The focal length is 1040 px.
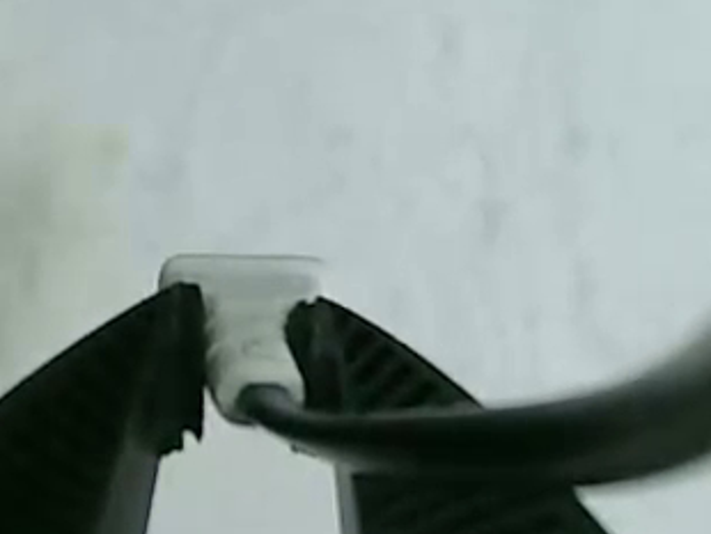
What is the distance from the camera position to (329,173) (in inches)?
9.16

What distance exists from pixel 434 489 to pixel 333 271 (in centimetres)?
13.3

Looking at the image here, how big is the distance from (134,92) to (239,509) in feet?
0.303

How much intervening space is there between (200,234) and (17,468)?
0.131m

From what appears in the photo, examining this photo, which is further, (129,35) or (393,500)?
(129,35)

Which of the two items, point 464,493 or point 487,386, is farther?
point 487,386

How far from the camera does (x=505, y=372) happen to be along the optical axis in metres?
0.236

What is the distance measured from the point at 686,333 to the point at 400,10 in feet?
0.319

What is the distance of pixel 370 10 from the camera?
0.239m

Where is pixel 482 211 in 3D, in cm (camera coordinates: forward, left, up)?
(23.9, -2.9, 1.3)

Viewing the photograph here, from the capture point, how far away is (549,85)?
0.246 metres

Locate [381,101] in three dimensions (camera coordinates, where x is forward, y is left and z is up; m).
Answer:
(0.237, -0.006, 0.038)

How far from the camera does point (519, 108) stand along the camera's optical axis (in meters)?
0.243

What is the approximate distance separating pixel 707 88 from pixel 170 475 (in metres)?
0.152

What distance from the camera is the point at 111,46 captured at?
22.7 centimetres

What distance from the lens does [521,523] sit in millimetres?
96

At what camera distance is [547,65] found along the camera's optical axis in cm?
24.6

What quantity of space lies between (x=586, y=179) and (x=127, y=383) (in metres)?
0.157

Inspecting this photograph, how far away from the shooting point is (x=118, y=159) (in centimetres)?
22.4

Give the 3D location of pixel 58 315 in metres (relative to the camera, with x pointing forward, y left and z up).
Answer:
(0.218, 0.063, -0.010)

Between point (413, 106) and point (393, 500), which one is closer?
point (393, 500)
